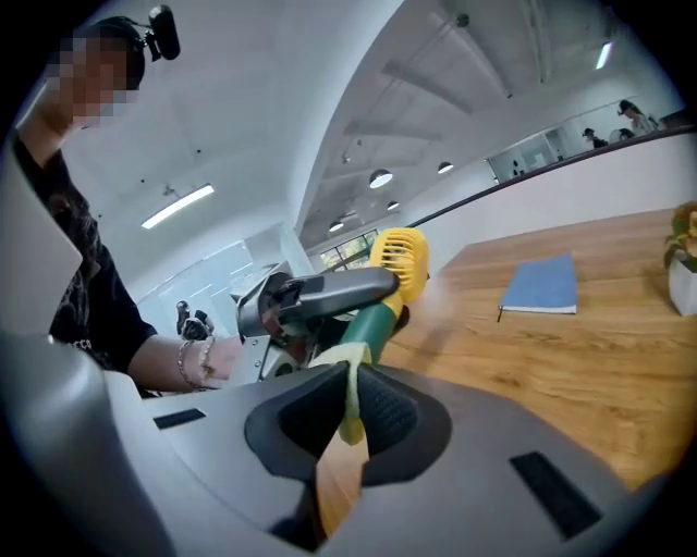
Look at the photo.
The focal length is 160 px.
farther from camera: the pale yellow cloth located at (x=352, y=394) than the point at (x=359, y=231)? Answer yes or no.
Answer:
no
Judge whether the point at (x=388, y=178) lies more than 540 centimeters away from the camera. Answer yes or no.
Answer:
no
